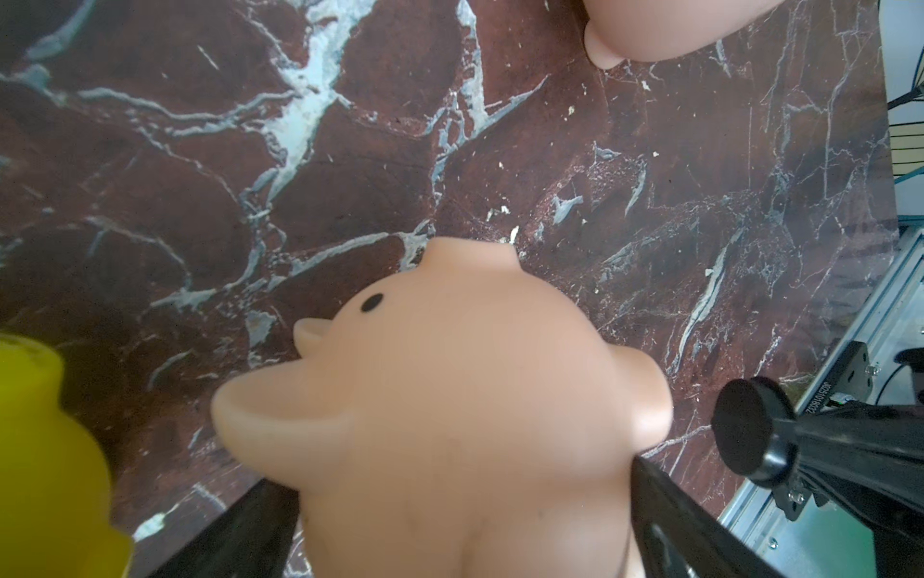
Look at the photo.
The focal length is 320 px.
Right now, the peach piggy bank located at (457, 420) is 4 cm from the gripper tips.
